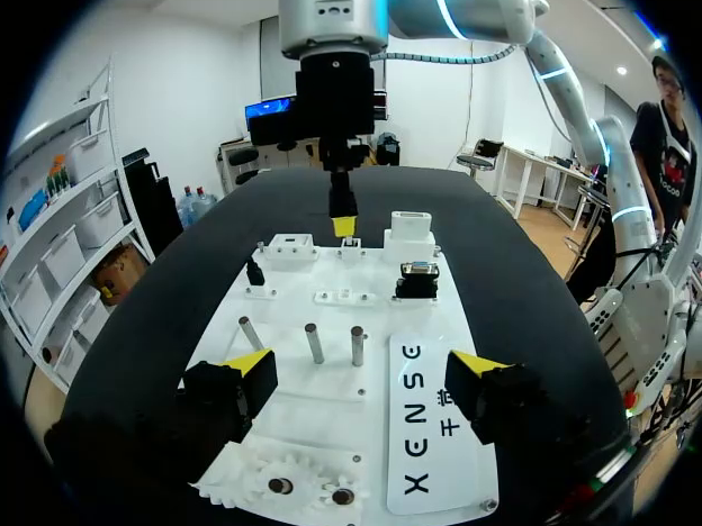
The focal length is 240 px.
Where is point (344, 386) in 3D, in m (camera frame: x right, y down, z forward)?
(-0.005, 0.088, 0.154)

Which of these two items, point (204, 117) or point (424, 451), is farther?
point (204, 117)

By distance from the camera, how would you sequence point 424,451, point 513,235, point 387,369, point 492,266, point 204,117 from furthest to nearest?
point 204,117 → point 513,235 → point 492,266 → point 387,369 → point 424,451

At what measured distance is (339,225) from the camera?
0.234 metres

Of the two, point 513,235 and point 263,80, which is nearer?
point 513,235

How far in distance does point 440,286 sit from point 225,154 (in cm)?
287.0

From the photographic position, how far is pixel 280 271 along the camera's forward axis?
27.4 cm

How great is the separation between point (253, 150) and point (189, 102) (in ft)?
3.112

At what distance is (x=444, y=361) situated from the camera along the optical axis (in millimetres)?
166

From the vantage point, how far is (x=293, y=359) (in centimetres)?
17.2

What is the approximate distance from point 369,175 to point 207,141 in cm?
237.2

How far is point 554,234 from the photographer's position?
1.877 meters

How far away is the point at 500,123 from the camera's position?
2.008 meters

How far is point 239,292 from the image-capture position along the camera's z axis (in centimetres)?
24.5

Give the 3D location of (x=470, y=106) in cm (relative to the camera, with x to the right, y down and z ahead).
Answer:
(148.8, -200.0, 223.1)

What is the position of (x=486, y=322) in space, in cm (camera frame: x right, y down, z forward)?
(13.3, 5.8, 20.2)

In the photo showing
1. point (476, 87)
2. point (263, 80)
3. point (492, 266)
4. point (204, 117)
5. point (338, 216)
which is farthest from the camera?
point (263, 80)

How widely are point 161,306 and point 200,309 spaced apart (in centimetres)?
7.3

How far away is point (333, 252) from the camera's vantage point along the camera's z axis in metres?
0.302

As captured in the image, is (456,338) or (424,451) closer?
(424,451)

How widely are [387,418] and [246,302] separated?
7.00 inches

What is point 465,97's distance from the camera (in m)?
2.187

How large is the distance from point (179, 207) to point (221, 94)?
4.925 feet
